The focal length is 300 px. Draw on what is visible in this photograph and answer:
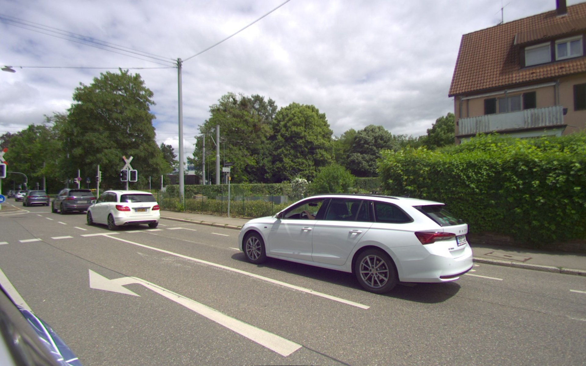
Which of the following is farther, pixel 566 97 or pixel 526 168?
pixel 566 97

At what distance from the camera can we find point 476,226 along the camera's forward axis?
3.98 meters

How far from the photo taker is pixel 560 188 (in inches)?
289

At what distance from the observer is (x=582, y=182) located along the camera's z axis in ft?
23.4

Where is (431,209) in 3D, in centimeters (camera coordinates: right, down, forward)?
(199, 38, 424)

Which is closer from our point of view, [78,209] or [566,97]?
[566,97]

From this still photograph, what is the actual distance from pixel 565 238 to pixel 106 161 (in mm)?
42681

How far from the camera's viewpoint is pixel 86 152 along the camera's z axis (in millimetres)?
39144

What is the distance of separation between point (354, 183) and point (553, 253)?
1412cm

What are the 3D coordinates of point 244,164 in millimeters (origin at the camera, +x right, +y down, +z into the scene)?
(-6625, -2524, 46225)

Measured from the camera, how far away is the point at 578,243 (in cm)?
741

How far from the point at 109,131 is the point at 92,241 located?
37224 mm

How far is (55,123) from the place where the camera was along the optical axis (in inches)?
2188

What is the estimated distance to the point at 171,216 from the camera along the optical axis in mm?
17651

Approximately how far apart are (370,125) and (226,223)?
214ft

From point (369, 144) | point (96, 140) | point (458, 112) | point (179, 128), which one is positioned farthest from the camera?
point (369, 144)

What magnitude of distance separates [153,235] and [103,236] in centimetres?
150

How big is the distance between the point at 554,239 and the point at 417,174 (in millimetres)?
3607

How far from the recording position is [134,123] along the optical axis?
4073 centimetres

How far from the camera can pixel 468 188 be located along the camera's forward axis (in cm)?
856

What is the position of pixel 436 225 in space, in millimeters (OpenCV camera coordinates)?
(1982, 569, 4083)

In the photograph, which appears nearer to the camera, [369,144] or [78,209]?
[78,209]

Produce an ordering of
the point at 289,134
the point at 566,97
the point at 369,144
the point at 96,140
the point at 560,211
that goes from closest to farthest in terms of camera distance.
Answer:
the point at 560,211 < the point at 566,97 < the point at 96,140 < the point at 289,134 < the point at 369,144
